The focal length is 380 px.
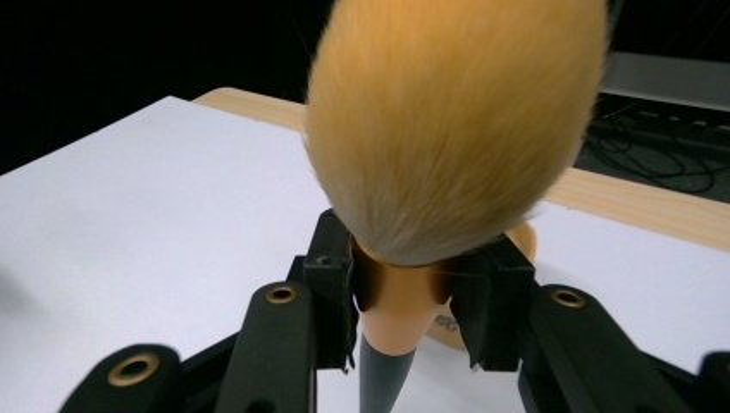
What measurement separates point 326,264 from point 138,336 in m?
0.27

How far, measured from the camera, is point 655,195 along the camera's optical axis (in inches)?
14.41

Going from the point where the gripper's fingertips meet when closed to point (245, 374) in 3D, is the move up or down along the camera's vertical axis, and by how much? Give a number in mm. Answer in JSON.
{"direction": "down", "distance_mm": 17}

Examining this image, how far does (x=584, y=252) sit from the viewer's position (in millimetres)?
295

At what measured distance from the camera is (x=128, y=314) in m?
0.29

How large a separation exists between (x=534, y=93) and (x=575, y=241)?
0.30m

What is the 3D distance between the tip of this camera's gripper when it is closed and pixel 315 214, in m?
0.25

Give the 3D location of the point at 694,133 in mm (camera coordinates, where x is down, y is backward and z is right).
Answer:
(-305, -1550, 1377)

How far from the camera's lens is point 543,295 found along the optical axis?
0.07 meters

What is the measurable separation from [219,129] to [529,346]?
50.7cm

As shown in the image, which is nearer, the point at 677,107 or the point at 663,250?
the point at 663,250

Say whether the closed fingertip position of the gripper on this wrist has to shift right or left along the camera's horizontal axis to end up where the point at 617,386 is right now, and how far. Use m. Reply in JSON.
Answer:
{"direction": "right", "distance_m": 0.024}

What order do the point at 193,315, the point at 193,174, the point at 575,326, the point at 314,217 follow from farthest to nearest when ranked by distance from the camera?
the point at 193,174 > the point at 314,217 > the point at 193,315 > the point at 575,326

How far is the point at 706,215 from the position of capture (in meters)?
0.34

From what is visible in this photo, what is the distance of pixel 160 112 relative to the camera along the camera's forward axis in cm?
56.0

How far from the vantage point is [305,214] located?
1.179 ft

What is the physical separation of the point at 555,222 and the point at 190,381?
323mm

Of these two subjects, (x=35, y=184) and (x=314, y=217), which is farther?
(x=35, y=184)

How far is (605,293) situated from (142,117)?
611mm

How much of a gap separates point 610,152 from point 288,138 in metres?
1.53

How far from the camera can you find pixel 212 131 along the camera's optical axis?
0.50 metres

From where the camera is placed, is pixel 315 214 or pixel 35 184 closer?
pixel 315 214

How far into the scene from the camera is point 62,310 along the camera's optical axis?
300mm

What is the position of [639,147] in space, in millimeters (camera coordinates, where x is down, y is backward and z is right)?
(-244, -1528, 1132)

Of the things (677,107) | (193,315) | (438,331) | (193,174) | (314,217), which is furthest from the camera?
(677,107)

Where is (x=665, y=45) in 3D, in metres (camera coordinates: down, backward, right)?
(-0.541, -1.251, 1.012)

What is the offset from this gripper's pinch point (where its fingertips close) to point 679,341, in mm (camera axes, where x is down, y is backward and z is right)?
(78, -120, 188)
